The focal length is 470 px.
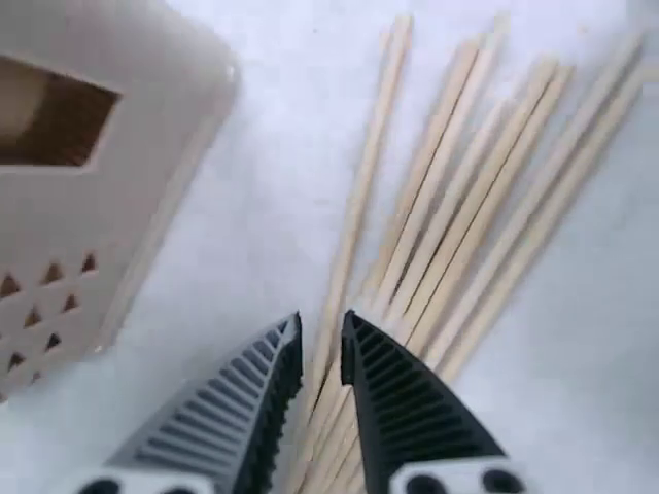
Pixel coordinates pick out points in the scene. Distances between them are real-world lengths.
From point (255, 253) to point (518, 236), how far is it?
0.094 metres

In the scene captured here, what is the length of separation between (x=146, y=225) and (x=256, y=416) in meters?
0.105

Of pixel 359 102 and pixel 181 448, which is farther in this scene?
pixel 359 102

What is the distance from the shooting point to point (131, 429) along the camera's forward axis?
0.201 metres

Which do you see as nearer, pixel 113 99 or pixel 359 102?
pixel 113 99

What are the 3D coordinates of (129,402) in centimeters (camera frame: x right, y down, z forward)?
(-8.0, 6.8, 19.9)

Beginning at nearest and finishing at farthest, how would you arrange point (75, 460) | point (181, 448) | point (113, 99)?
point (181, 448) < point (113, 99) < point (75, 460)

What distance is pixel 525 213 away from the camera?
159 millimetres

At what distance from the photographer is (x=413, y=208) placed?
6.51 inches

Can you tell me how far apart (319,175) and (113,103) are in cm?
7.3

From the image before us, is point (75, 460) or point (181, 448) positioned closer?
point (181, 448)

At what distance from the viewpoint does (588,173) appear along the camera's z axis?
156mm

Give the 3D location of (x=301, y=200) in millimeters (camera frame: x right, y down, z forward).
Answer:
(-6, -15, 172)

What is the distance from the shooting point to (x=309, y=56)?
16.4cm

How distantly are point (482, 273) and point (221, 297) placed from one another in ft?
0.322

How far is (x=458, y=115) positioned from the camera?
158mm

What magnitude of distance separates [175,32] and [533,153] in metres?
0.119

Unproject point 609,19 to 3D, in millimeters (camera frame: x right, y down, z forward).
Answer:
(92, -70, 148)

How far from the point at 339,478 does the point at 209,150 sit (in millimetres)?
136

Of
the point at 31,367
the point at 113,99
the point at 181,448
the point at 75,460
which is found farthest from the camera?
the point at 75,460

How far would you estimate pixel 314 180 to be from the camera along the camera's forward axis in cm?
17.0

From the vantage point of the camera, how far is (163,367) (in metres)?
0.193

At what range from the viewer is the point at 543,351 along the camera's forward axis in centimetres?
16.7
